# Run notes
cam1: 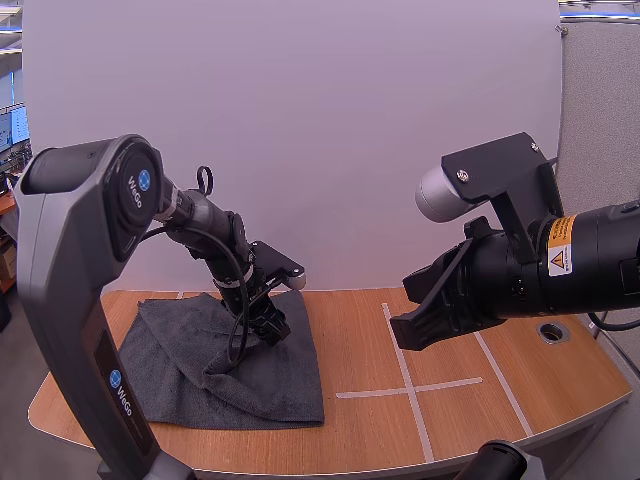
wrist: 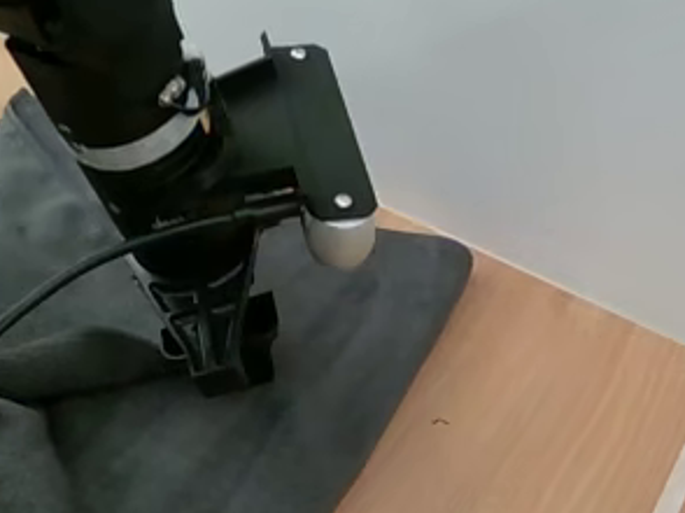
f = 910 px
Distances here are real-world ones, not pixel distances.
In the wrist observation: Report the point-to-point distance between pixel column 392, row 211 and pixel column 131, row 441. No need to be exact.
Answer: 10 in
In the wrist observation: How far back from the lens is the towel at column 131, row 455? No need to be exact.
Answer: 18 in
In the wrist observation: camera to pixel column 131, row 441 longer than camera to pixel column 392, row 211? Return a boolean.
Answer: False
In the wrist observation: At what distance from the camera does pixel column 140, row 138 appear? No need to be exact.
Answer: 14 in
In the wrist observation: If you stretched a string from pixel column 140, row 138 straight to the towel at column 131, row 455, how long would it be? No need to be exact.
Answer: 7 in
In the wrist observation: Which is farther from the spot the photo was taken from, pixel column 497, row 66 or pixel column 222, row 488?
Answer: Pixel column 497, row 66
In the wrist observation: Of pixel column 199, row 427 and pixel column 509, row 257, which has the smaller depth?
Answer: Pixel column 199, row 427
